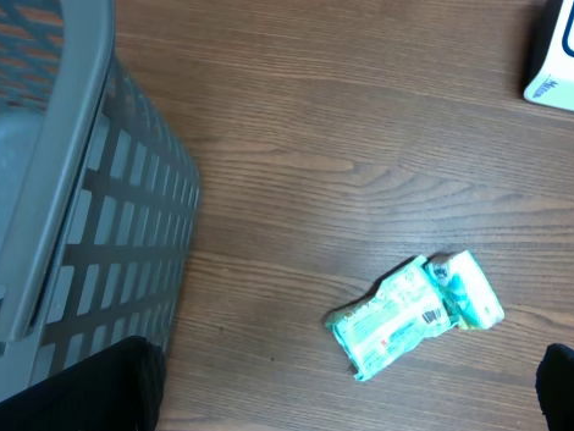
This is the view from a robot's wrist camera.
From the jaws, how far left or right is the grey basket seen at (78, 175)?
4.2 in to the left.
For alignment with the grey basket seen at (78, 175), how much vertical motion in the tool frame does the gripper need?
0.8 in up.
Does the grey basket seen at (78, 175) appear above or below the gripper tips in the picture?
Above.
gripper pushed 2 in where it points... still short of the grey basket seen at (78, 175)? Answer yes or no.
Yes.
